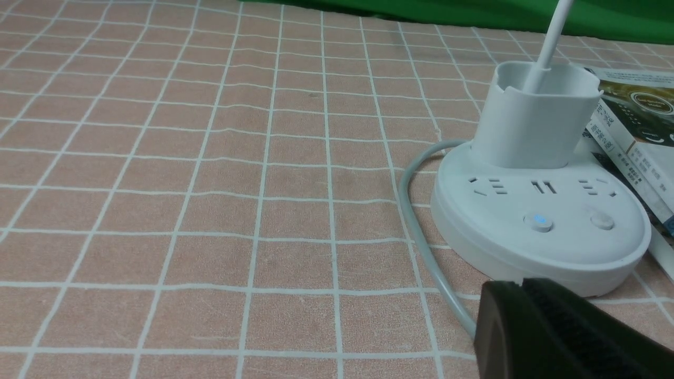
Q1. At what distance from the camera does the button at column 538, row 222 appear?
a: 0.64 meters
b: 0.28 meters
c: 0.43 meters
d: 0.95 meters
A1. b

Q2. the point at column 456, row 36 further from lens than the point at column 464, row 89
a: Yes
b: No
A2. a

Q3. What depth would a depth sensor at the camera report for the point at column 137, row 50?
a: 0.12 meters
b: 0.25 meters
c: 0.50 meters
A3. c

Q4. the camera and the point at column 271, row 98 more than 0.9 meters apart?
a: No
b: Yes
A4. a

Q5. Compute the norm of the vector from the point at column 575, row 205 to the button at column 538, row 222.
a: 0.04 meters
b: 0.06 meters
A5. a

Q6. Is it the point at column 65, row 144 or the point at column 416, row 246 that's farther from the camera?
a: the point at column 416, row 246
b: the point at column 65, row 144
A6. b

